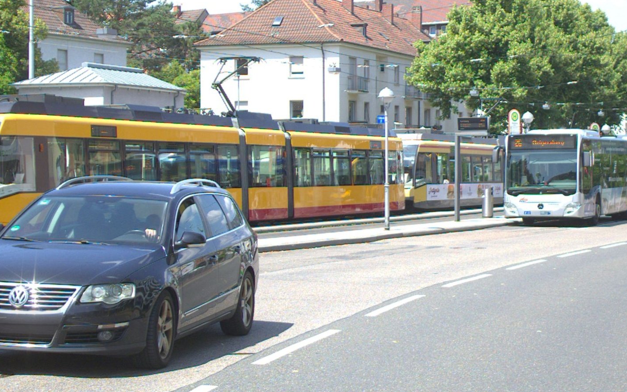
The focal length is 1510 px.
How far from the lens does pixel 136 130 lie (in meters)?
37.4

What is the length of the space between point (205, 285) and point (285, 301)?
5.63 meters

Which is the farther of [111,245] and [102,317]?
[111,245]

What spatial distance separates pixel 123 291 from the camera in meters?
11.6

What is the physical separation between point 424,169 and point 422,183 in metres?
1.40

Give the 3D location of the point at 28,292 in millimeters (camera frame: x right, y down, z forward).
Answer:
(-2154, 725, 11422)

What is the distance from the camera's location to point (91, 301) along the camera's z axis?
11.4 meters

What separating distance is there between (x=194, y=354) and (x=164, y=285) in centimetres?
127

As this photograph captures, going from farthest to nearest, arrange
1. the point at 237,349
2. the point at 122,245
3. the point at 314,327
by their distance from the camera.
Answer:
1. the point at 314,327
2. the point at 237,349
3. the point at 122,245

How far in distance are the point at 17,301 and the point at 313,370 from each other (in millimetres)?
2424

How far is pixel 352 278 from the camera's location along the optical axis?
21911mm

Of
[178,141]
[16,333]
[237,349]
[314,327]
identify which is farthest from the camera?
[178,141]

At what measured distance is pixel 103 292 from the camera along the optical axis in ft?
37.8

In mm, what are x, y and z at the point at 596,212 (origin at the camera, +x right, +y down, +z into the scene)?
(8793, 531, 46947)

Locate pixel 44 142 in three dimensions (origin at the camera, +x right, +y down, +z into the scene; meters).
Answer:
(-6.01, -1.18, 33.81)

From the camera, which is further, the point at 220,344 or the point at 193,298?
the point at 220,344

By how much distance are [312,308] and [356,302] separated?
0.98 meters

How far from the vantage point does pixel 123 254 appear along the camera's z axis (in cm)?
1201

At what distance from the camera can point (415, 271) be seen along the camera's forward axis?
2401 cm

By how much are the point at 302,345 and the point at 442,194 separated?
4738 centimetres

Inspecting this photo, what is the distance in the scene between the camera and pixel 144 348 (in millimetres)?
11656

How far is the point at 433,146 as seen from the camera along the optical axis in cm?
6050

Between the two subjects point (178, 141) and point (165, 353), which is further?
point (178, 141)
